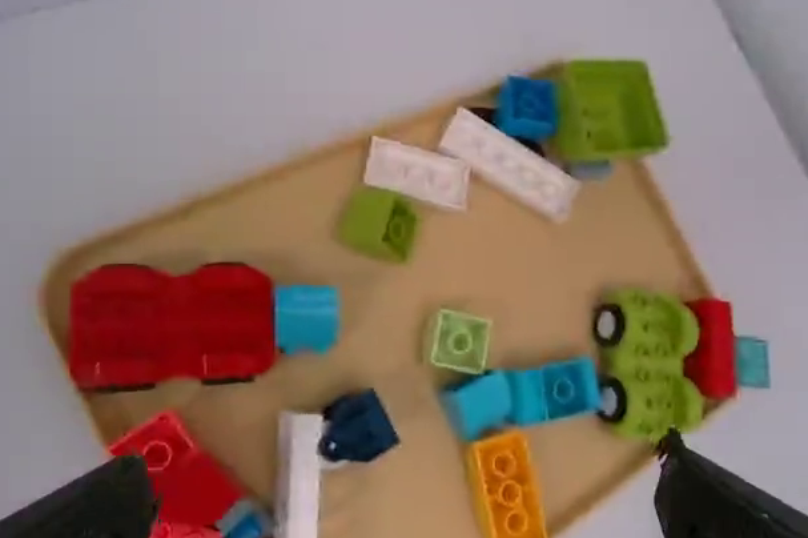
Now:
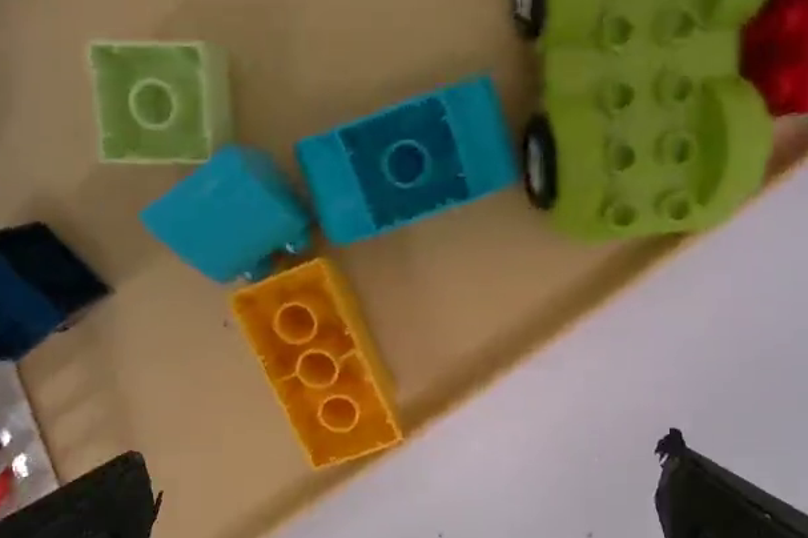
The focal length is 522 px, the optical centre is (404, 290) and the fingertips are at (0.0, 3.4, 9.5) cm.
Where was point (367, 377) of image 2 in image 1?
[534, 502]
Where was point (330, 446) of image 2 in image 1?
out of view
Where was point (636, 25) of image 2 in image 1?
[650, 349]
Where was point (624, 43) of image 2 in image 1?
[646, 355]
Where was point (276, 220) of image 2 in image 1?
[505, 408]
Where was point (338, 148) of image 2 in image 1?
[538, 376]
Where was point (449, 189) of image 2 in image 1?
[578, 406]
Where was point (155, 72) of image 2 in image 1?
[465, 328]
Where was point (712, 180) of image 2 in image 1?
[681, 418]
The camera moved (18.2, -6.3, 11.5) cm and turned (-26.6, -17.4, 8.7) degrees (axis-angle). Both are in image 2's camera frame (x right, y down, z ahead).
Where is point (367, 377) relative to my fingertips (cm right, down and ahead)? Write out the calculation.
In image 1: (534, 502)
Lens distortion: small
With the camera's turn undone = (534, 502) rotated by (26.6, 17.4, -8.7) degrees = (723, 223)
Disparity in x = 723 − 367 = 356 px
Pixels from centre = 723 − 404 = 319 px
Depth = (focal length × move right − pixels from centre × move ahead) ÷ disparity = (522 × 18.2 − 319 × 11.5) ÷ 356 = (9500.4 − 3668.5) ÷ 356 = 5831.9 ÷ 356 = 16.4 cm
Right of the camera = (x − centre x) × depth ÷ focal length = (367 − 404) × 16.4 ÷ 522 = -1.2 cm
Down from the camera = (y − centre y) × depth ÷ focal length = (377 − 290) × 16.4 ÷ 522 = 2.7 cm
Offset = (right, down, depth) − fingertips = (-1.2, 2.7, 16.4) − (0.0, 3.4, 9.5) = (-1.2, -0.7, 6.9) cm
Between the fingers? no
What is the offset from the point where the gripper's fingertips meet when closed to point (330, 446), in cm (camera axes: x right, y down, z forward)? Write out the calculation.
In image 1: out of view, so can't triangulate
Estimated depth ≈ 17.0 cm
Right of the camera = (x − centre x) × depth ÷ focal length = (330 − 404) × 17.0 ÷ 522 = -2.4 cm
Down from the camera = (y − centre y) × depth ÷ focal length = (446 − 290) × 17.0 ÷ 522 = 5.1 cm
Offset = (right, down, depth) − fingertips = (-2.4, 5.1, 17.0) − (0.0, 3.4, 9.5) = (-2.4, 1.7, 7.5) cm
Between the fingers? no
